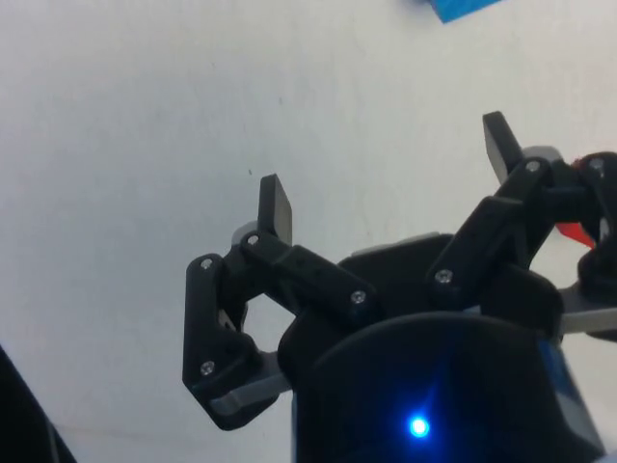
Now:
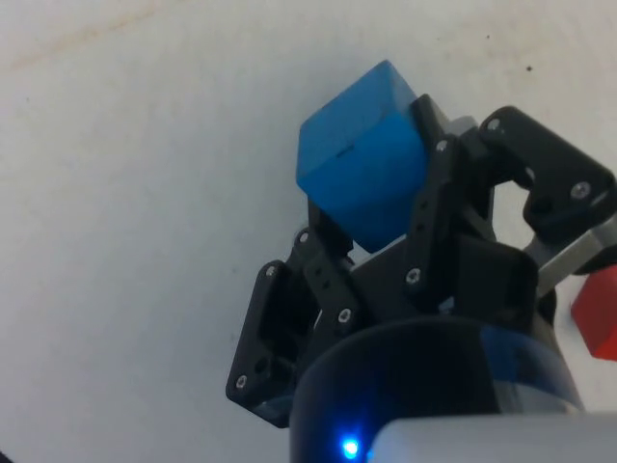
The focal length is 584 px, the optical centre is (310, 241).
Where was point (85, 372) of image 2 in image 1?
[84, 178]
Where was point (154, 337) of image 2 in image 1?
[174, 153]
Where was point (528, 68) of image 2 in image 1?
out of view
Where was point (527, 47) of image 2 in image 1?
out of view
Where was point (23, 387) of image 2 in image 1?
[7, 182]
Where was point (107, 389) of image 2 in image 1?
[101, 201]
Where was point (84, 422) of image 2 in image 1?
[59, 236]
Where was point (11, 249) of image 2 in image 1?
[62, 18]
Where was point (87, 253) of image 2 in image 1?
[143, 43]
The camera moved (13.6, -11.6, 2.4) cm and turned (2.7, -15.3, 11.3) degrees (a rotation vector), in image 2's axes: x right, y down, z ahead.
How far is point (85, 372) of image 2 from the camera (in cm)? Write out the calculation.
Match in image 1: (84, 178)
Lens distortion: small
Corrected for the turn = (84, 178) rotated by (-2.7, 15.3, -11.3) degrees = (245, 237)
Parallax in x = 245 - 85 = 160 px
Pixels from centre = 245 - 310 = -65 px
Depth = (focal length * move right - pixels from centre * move ahead) / parallax = (584 * 13.6 - (-65) * 2.4) / 160 = (7942.4 - (-156)) / 160 = 8098.4 / 160 = 50.6 cm
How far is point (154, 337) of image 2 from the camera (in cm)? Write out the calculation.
Match in image 1: (174, 153)
Lens distortion: small
Corrected for the turn = (174, 153) rotated by (-2.7, 15.3, -11.3) degrees = (320, 195)
Parallax in x = 320 - 154 = 166 px
Pixels from centre = 320 - 310 = 10 px
Depth = (focal length * move right - pixels from centre * move ahead) / parallax = (584 * 13.6 - 10 * 2.4) / 166 = (7942.4 - 24) / 166 = 7918.4 / 166 = 47.7 cm
